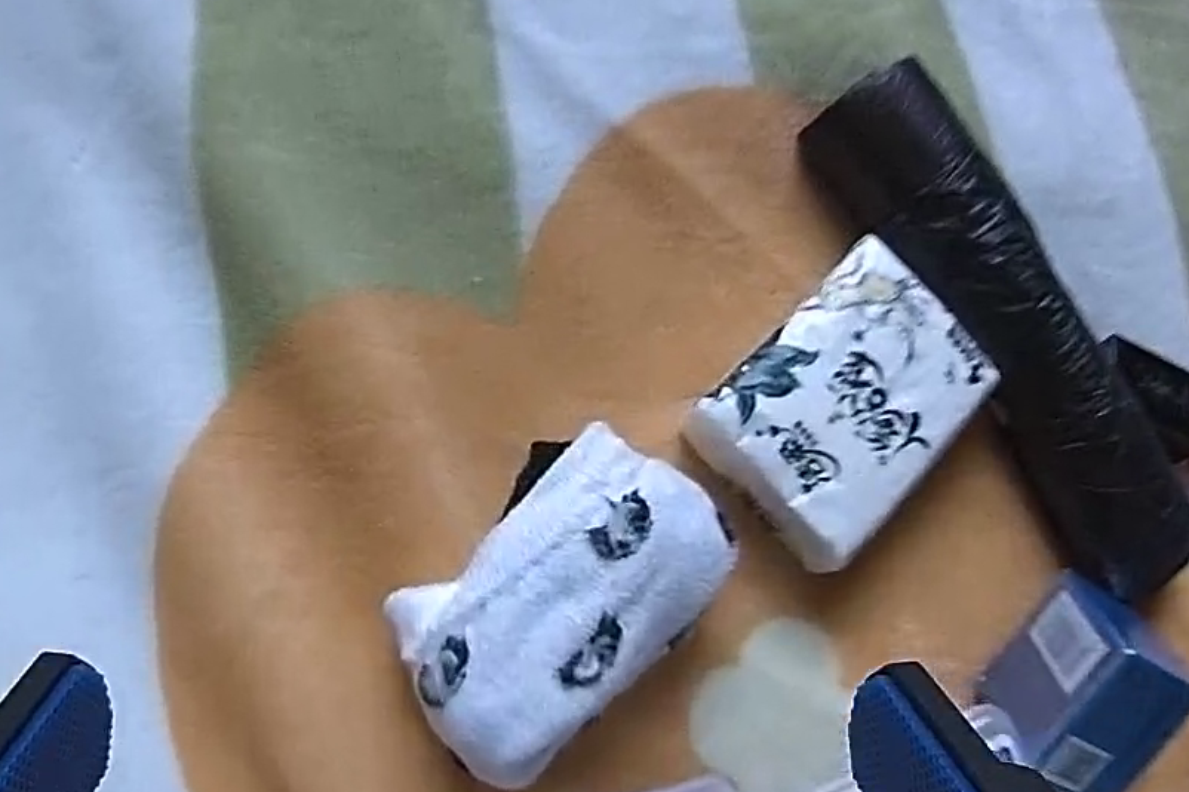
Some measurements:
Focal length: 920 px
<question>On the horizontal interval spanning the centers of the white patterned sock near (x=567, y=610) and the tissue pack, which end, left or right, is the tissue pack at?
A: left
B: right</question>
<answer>B</answer>
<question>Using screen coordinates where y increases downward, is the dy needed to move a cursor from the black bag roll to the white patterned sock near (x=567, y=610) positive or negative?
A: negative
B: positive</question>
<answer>B</answer>
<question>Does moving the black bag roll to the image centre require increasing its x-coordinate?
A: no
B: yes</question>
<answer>A</answer>
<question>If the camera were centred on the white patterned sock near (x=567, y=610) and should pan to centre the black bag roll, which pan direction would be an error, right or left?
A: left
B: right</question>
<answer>A</answer>
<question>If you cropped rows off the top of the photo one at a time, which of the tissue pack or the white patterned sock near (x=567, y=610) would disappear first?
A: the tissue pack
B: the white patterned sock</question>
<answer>A</answer>
